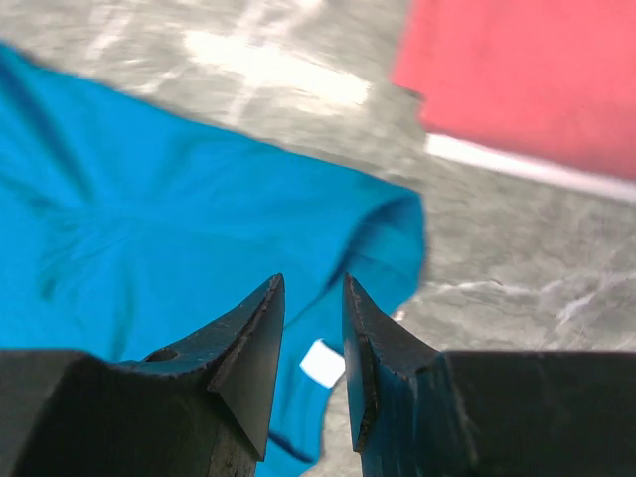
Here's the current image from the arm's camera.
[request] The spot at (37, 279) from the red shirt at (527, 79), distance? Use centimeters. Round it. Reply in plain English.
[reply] distance from the spot at (37, 279) to the red shirt at (527, 79) is roughly 37 cm
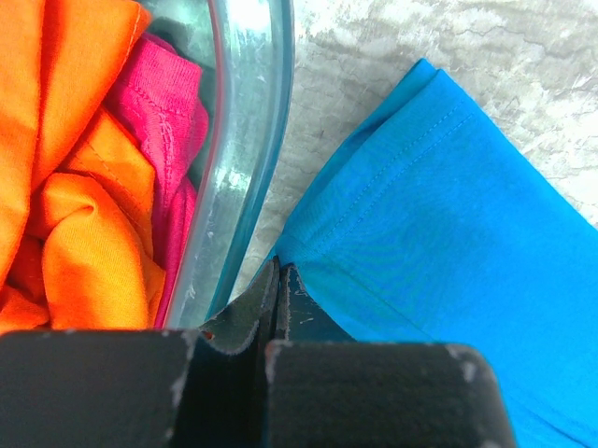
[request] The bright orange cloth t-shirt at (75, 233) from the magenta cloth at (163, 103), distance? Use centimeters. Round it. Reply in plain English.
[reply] distance from the bright orange cloth t-shirt at (75, 233) to the magenta cloth at (163, 103) is roughly 5 cm
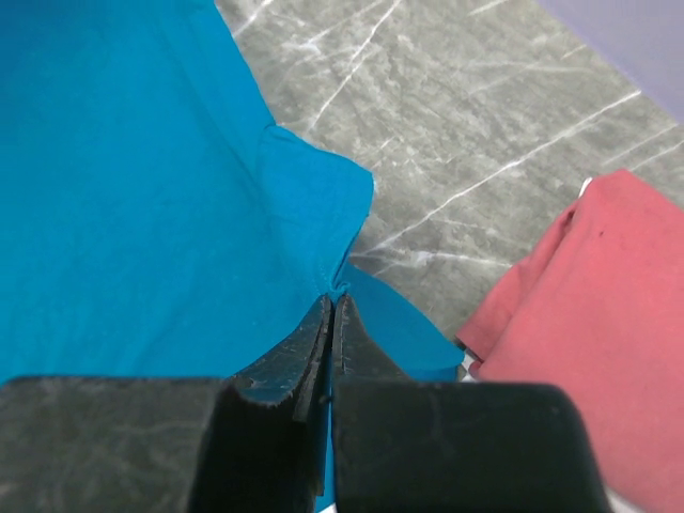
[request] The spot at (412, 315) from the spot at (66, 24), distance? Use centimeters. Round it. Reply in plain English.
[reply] distance from the spot at (412, 315) to the spot at (66, 24) is roughly 40 cm
